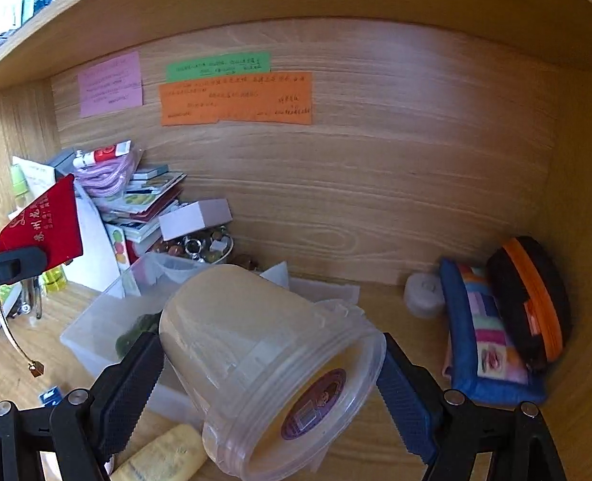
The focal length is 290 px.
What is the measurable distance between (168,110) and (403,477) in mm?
499

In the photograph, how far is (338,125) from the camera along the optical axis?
323 millimetres

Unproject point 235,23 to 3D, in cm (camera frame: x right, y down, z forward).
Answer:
(-6.2, -25.8, 27.2)

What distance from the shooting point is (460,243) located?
35.2cm

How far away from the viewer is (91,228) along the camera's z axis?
0.314 m

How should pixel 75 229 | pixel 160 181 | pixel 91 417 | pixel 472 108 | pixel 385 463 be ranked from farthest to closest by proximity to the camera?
pixel 160 181 > pixel 472 108 > pixel 385 463 > pixel 75 229 > pixel 91 417

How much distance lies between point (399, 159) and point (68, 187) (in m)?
0.328

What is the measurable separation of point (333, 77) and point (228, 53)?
5.08 inches

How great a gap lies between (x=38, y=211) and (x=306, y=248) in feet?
1.084

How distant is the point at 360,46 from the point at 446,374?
36.6 cm

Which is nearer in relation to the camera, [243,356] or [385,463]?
[243,356]

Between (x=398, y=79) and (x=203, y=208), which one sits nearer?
(x=398, y=79)

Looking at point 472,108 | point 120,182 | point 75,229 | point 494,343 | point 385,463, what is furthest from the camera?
point 120,182

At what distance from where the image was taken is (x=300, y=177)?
1.197 feet

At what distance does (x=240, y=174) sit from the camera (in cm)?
38.0

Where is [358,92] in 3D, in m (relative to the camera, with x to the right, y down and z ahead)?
(0.073, -0.167, 0.297)

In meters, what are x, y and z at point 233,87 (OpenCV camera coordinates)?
(-0.071, -0.189, 0.321)

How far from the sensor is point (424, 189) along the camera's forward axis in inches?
13.13

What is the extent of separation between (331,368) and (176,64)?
39.1cm

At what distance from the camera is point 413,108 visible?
0.291 m

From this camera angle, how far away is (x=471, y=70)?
0.246 meters

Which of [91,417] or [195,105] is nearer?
[91,417]

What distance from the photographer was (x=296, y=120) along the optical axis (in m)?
0.329
